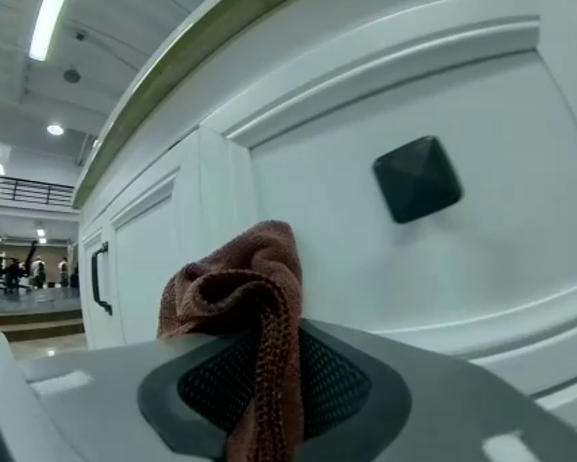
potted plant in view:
Nope
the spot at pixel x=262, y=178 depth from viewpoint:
13.3 cm
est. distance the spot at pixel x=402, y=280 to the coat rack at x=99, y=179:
Not found
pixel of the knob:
x=418, y=180
